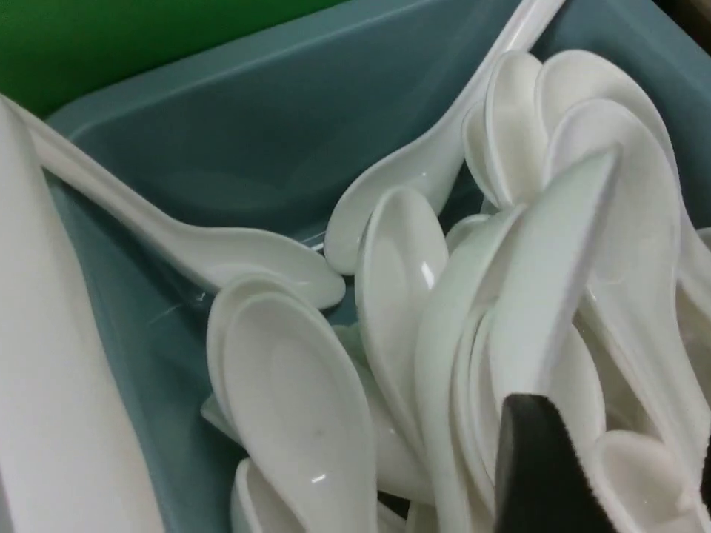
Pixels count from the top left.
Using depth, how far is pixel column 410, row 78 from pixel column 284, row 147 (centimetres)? approx. 5 cm
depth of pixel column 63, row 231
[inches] approx. 5 in
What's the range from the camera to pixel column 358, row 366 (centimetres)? approx. 18 cm
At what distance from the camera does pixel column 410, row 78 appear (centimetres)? approx. 25 cm
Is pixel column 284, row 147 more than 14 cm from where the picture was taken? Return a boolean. true
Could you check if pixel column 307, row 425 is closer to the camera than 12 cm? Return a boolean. false
